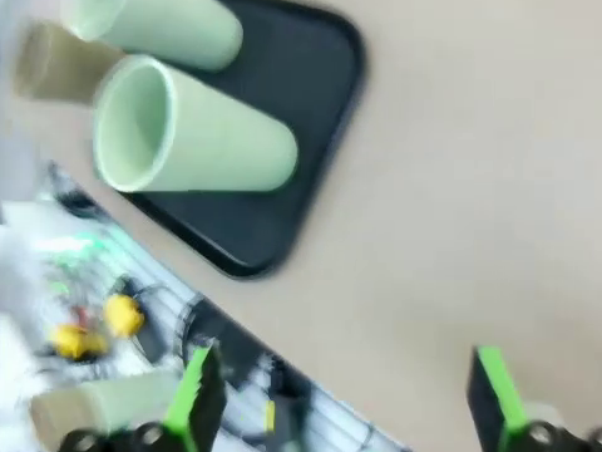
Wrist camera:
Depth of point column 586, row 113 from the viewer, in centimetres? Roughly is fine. I'd estimate 28 centimetres.
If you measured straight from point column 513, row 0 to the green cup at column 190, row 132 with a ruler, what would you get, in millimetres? Just about 270 millimetres.
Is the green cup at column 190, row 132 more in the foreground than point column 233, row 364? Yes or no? Yes
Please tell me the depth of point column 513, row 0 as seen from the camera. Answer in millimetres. Around 305 millimetres.
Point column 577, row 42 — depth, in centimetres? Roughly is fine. It's 28 centimetres away.
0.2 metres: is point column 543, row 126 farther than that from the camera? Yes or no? Yes
